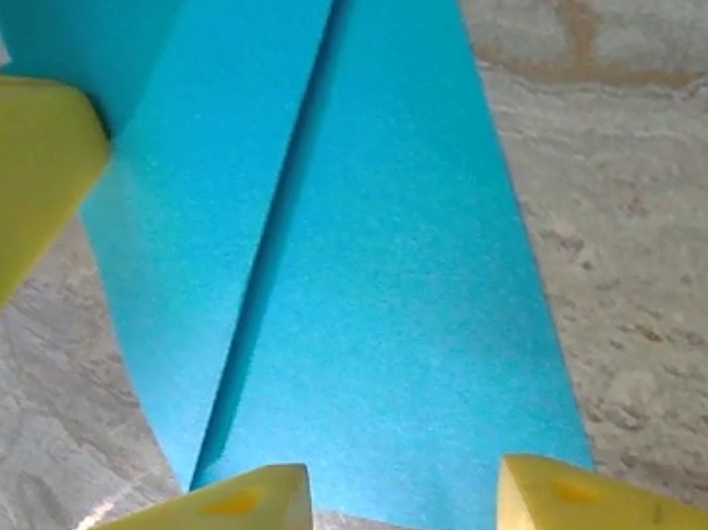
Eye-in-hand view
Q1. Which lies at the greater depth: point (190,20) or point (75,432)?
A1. Point (75,432).

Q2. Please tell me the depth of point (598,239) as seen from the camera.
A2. ~89 millimeters.

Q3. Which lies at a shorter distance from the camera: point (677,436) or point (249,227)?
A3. Point (677,436).

